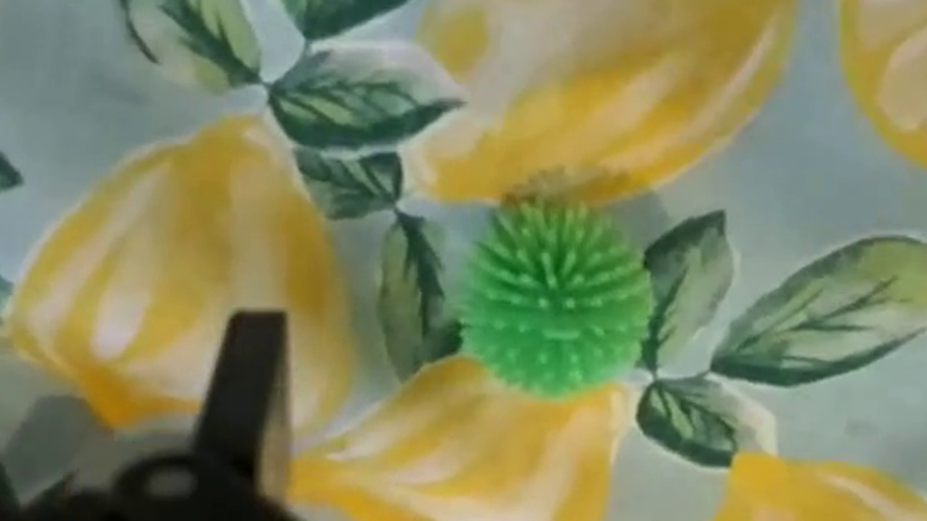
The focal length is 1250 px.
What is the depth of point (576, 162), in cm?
25.2
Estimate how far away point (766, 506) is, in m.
0.294
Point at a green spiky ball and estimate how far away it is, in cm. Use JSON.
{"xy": [559, 289], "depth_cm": 24.7}
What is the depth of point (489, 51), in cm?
24.0
